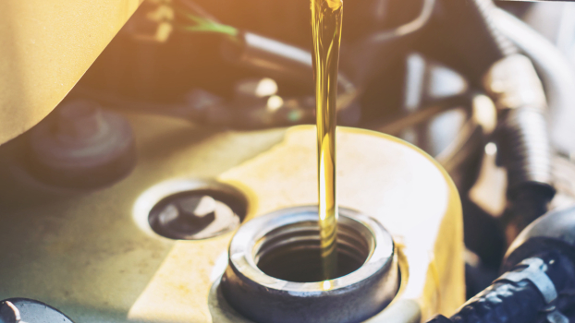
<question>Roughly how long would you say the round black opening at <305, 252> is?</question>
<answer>3.3 centimeters.</answer>
